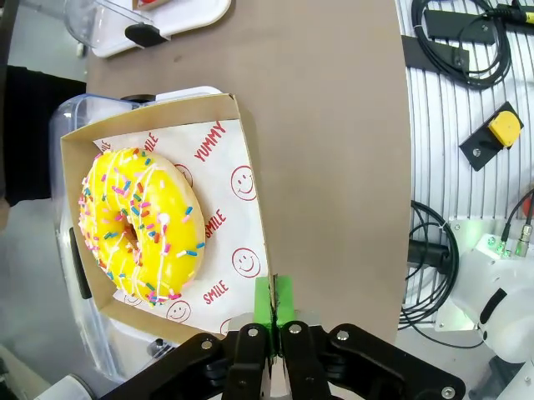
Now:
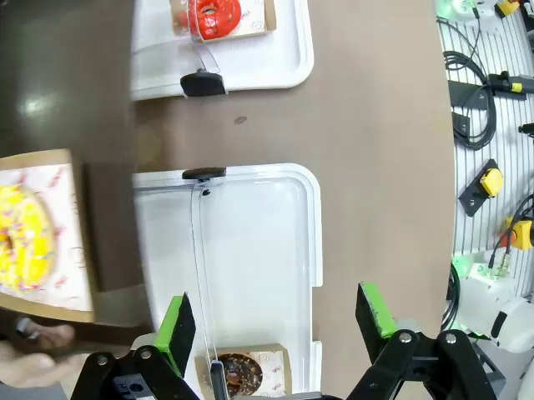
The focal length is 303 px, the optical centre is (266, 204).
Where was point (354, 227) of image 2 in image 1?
[274, 149]
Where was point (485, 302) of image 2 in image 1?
[484, 282]
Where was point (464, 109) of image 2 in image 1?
[460, 41]
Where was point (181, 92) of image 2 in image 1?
[135, 44]
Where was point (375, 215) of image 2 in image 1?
[298, 137]
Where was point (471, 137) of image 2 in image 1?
[471, 72]
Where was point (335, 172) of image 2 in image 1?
[254, 94]
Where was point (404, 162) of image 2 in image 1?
[333, 81]
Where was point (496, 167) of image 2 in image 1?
[510, 110]
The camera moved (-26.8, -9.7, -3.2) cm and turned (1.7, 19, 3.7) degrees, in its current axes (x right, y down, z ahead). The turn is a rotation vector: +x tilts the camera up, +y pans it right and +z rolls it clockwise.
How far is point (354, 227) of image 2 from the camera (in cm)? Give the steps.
Match in image 1: (274, 149)
Lens distortion: small
Without the rotation = (274, 149) rotated by (-1.7, -19, -3.7) degrees = (167, 159)
Parallax in x = 167 − 354 = -187 px
Pixels from centre = 167 − 266 = -99 px
Depth = (focal length × move right − pixels from centre × move ahead) / parallax = (303 × (-26.8) − (-99) × (-3.2)) / (-187) = (-8120.4 − 316.8) / (-187) = -8437.2 / (-187) = 45.1 cm
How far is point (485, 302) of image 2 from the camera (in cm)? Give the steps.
Match in image 1: (484, 282)
Lens distortion: too large to triangulate
Estimated depth ≈ 51.7 cm
